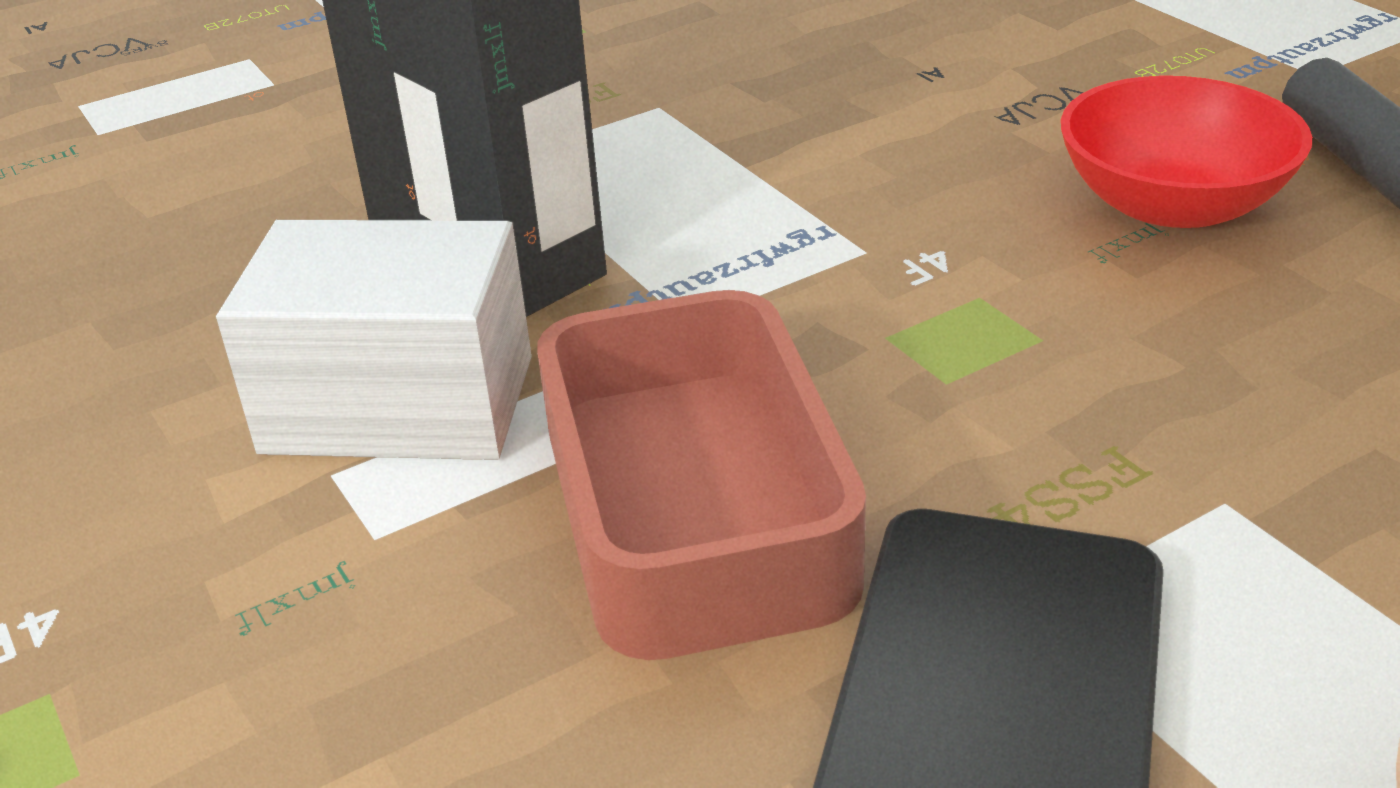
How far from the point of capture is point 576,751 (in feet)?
1.105

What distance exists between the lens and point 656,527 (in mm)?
390

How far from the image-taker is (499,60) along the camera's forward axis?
0.426 meters

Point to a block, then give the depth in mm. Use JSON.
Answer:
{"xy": [379, 338], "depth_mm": 397}

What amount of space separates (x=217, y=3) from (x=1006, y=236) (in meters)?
0.404

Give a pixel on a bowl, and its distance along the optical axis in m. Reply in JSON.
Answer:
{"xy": [1183, 147], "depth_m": 0.529}

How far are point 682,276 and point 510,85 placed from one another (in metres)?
0.092

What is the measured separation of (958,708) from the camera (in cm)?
33.1

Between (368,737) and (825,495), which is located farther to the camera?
(825,495)

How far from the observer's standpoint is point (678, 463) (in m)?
0.411

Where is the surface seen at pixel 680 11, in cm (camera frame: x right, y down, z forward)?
(-0.9, -17.0, 66.5)

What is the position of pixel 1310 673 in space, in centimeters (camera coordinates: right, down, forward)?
(14.0, 6.4, 34.4)

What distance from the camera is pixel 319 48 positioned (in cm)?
65.2

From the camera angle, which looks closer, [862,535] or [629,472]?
[862,535]

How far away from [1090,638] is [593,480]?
13.8 cm

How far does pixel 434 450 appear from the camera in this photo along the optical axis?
1.375 feet

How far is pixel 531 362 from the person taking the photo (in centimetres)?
45.7

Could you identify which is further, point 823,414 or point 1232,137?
point 1232,137

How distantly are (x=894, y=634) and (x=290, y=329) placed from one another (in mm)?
177
